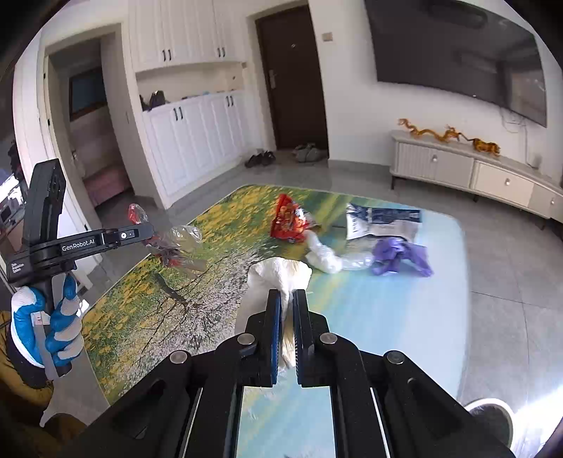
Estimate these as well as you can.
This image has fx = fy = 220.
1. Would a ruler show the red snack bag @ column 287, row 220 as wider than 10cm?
Nope
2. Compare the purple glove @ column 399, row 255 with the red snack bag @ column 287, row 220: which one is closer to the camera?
I'd say the purple glove.
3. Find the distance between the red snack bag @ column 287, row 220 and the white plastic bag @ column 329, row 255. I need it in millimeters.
Straight line: 113mm.
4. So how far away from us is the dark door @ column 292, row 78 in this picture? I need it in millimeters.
Roughly 2059mm.
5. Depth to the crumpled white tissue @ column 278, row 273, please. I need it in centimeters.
Maybe 13.3cm.
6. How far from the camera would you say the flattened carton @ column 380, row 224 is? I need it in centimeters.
Roughly 32.0cm.
